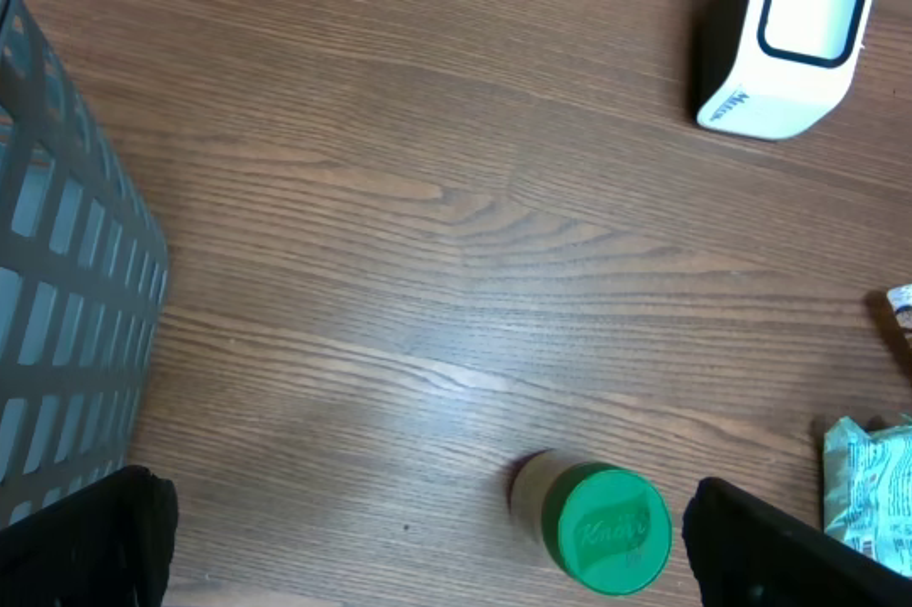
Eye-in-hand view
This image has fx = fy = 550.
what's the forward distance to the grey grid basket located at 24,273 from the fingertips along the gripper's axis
7.2 centimeters

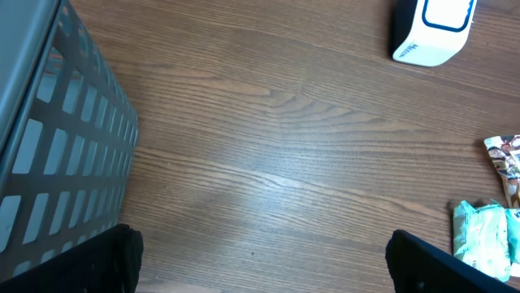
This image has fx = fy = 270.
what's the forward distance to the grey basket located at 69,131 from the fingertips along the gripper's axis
7.2 centimeters

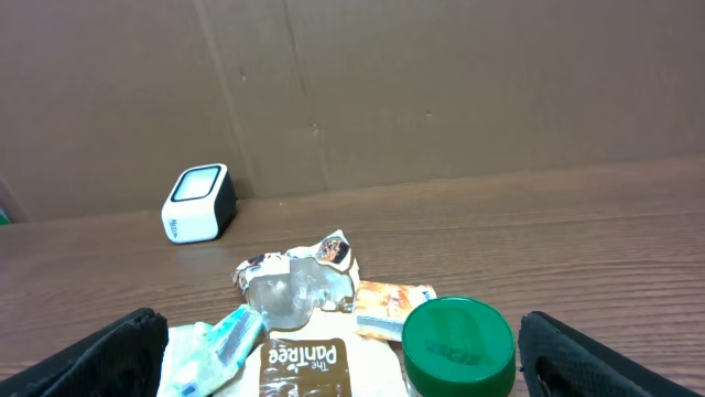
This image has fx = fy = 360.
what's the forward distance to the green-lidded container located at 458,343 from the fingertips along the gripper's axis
8.3 centimeters

